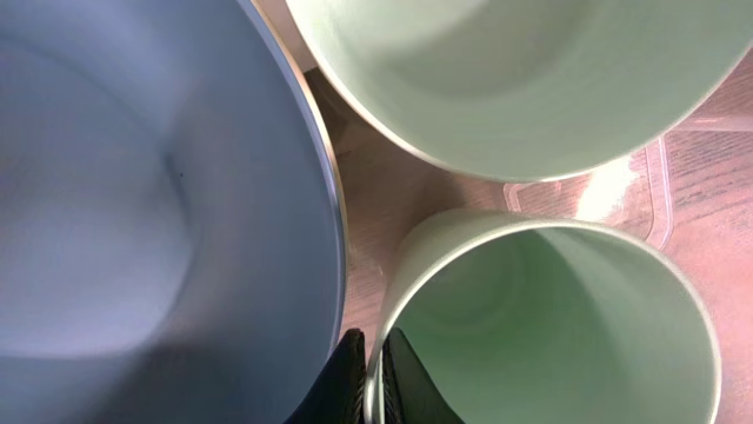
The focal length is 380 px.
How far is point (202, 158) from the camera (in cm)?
11.4
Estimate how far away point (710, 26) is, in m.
0.10
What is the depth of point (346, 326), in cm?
17.9
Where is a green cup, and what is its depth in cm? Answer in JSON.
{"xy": [519, 88], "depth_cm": 12.7}
